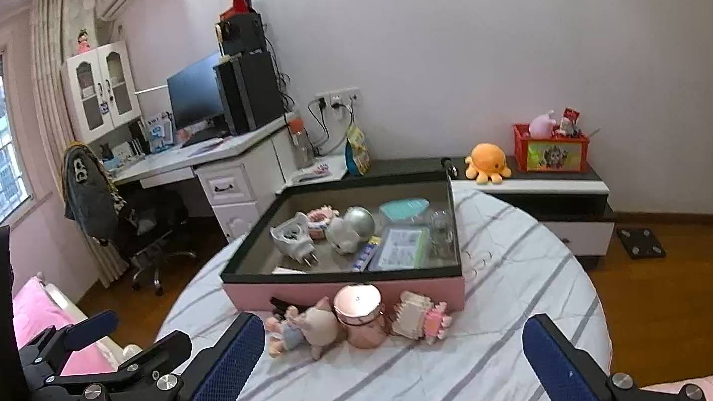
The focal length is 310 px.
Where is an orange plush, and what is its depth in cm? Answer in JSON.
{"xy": [487, 160], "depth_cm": 117.8}
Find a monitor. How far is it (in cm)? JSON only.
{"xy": [195, 99], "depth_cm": 141.3}
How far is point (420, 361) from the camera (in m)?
0.267
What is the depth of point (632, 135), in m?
1.193
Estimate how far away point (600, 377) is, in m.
0.064
